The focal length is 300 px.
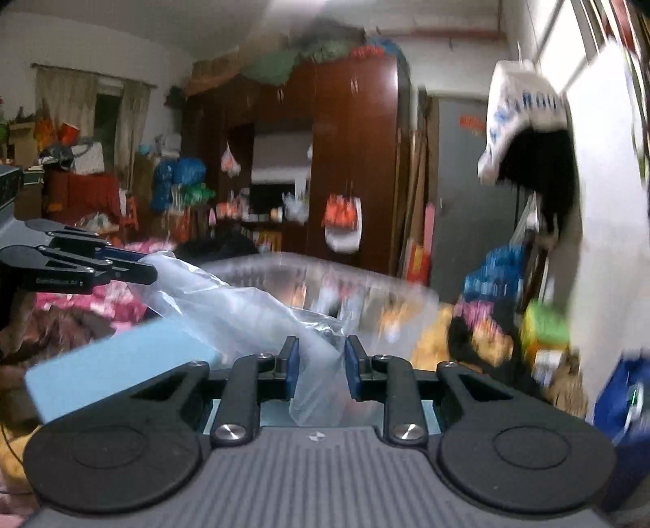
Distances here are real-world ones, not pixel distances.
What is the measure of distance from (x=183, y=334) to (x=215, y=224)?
3.022 meters

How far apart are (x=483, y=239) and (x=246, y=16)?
3.627 metres

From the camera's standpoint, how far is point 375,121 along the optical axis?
2.356 metres

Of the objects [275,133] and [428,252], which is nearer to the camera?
[428,252]

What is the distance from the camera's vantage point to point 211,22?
2640mm

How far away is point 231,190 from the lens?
3.376m

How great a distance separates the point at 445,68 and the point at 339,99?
1.246 metres

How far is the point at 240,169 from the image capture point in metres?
3.377

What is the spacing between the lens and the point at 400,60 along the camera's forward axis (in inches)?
90.12

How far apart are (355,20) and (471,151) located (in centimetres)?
199.7

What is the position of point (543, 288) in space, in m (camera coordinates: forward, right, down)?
(1.303, 1.179, 0.093)

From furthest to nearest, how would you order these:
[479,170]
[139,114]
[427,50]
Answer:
1. [139,114]
2. [427,50]
3. [479,170]

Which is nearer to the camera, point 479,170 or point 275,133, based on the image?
point 479,170

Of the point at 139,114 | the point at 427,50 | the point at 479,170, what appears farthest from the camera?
the point at 139,114

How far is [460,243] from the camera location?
254.0cm

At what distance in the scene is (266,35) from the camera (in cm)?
262.8

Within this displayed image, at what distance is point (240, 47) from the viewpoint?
2.783m

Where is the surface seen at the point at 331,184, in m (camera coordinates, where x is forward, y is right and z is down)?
(2.651, 0.086, -0.776)

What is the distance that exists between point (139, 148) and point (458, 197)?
3.746 m

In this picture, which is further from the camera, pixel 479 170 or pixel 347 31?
pixel 347 31

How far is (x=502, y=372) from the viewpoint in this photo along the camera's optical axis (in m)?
0.832

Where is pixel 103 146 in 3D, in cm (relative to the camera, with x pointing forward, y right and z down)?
(273.7, -264.0, -151.4)

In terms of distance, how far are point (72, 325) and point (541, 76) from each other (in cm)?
217.0
